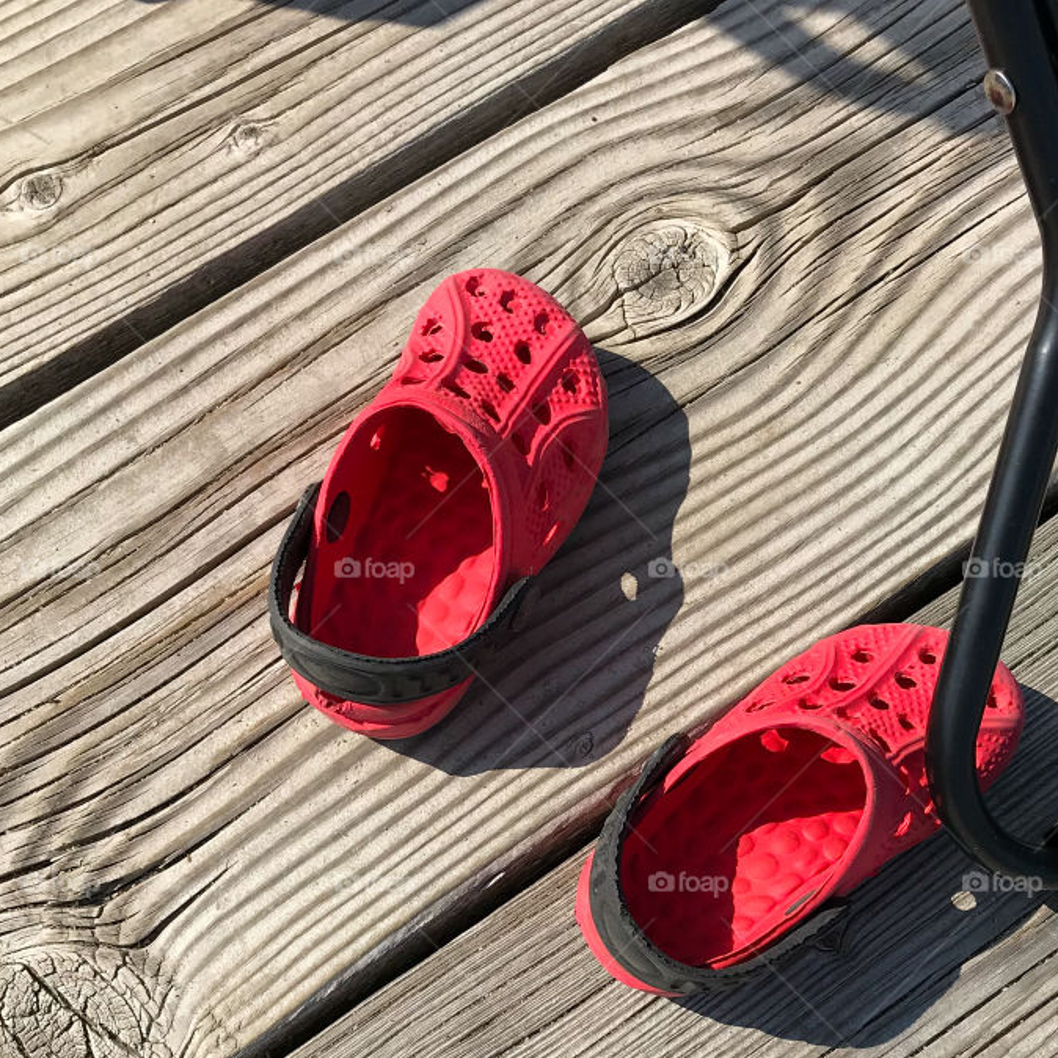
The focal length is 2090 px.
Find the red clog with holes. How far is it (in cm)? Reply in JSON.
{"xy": [440, 506], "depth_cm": 62.6}
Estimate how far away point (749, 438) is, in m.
0.651
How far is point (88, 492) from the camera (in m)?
0.643
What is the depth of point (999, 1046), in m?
0.624
